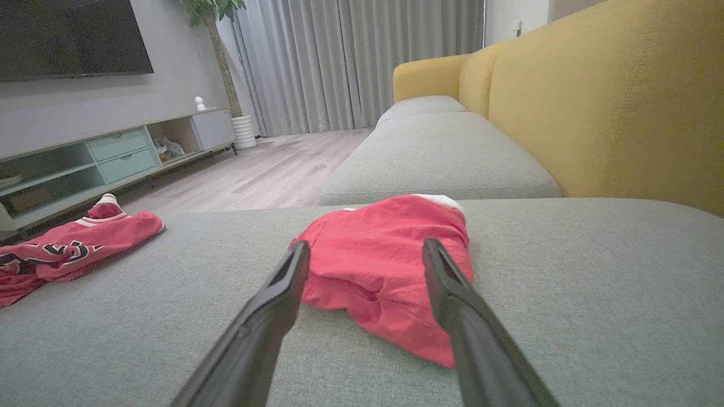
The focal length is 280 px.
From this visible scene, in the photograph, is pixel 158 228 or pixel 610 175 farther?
pixel 610 175

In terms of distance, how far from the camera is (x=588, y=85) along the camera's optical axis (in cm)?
52.5

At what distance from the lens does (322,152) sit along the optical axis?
263.0 cm

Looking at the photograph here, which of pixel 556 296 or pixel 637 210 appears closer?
pixel 556 296

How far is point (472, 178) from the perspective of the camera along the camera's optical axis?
23.95 inches

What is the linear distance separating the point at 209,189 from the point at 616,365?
7.451 feet

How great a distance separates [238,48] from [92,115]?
2.165 meters

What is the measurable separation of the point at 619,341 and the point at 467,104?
2.107 meters

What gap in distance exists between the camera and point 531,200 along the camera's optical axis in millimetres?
417

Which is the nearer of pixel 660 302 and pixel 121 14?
pixel 660 302

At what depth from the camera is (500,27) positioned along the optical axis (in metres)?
2.285

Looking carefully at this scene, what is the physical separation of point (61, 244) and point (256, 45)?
156.53 inches

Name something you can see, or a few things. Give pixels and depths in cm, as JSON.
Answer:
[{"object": "garment", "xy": [384, 225], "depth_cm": 28.5}, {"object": "jersey", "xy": [73, 246], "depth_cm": 34.5}]

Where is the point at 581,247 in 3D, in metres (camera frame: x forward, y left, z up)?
(0.292, -0.233, -0.022)

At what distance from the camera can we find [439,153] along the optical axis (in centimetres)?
72.4

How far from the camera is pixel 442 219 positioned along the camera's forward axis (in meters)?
0.290

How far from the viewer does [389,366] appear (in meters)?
0.199

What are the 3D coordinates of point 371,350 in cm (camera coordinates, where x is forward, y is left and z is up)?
(21.0, -0.7, -9.4)
